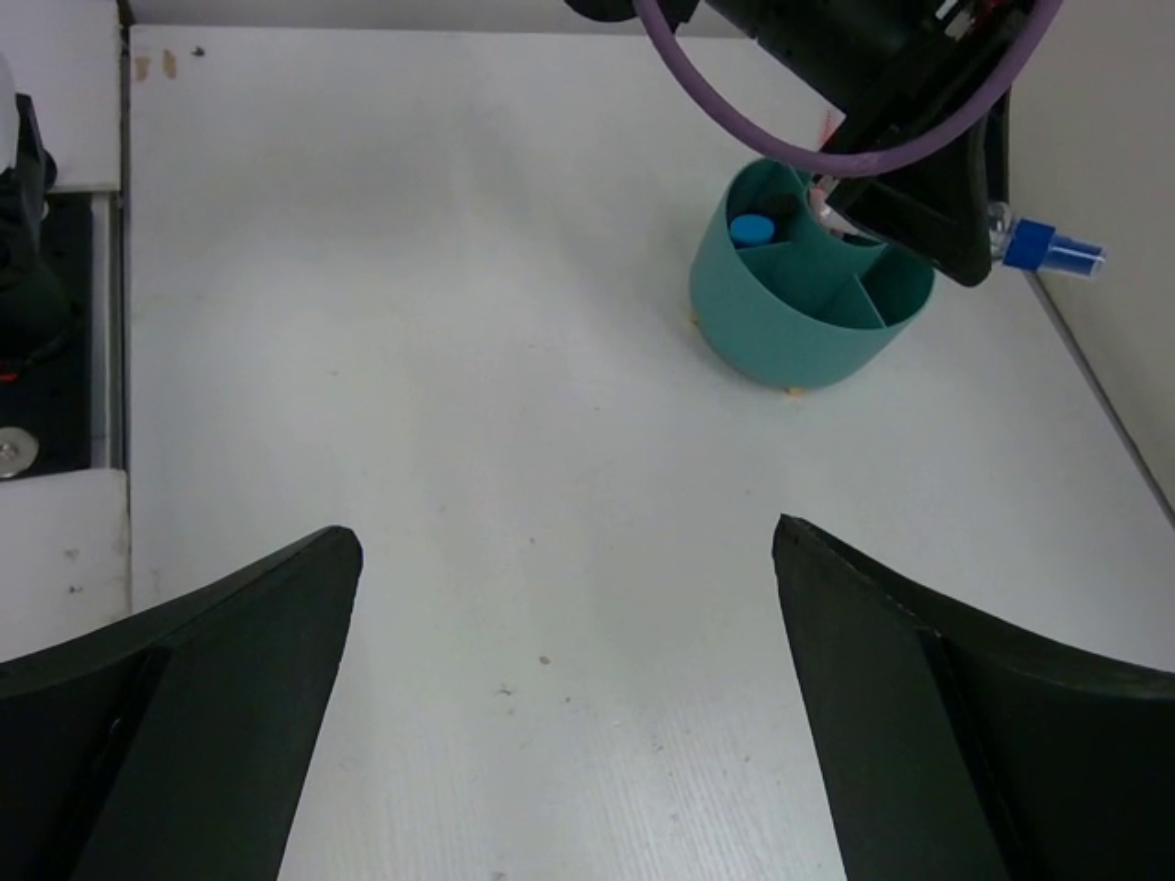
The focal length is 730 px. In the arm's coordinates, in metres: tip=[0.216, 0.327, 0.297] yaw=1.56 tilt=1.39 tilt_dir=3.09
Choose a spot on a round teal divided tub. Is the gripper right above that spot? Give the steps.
Round teal divided tub: pixel (801, 325)
Spot straight below the gripper: (469, 730)
Error right in the image ≈ 0.175 m
Error up in the image ≈ 0.220 m
Image right, in the arm's axes = (cos(yaw), sin(yaw)) = (cos(1.56), sin(1.56)) = (0.011, 1.000)
Image up, in the arm's axes = (-sin(yaw), cos(yaw)) = (-1.000, 0.011)
Move = error right × image right + error up × image up = 0.175 × (0.011, 1.000) + 0.220 × (-1.000, 0.011) = (-0.218, 0.177) m
Target = tip + move = (0.216, 0.327) + (-0.218, 0.177) = (-0.002, 0.504) m
Length of the move = √((-0.218)² + 0.177²) = 0.281 m
Lined up (within 0.02 m)? 0.281 ≥ 0.02, so no
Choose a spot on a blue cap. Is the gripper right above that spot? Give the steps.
Blue cap: pixel (753, 230)
Spot straight below the gripper: (469, 730)
Error right in the image ≈ 0.138 m
Error up in the image ≈ 0.264 m
Image right, in the arm's axes = (cos(yaw), sin(yaw)) = (cos(1.56), sin(1.56)) = (0.011, 1.000)
Image up, in the arm's axes = (-sin(yaw), cos(yaw)) = (-1.000, 0.011)
Move = error right × image right + error up × image up = 0.138 × (0.011, 1.000) + 0.264 × (-1.000, 0.011) = (-0.262, 0.141) m
Target = tip + move = (0.216, 0.327) + (-0.262, 0.141) = (-0.046, 0.468) m
Length of the move = √((-0.262)² + 0.141²) = 0.298 m
Lined up (within 0.02 m)? 0.298 ≥ 0.02, so no
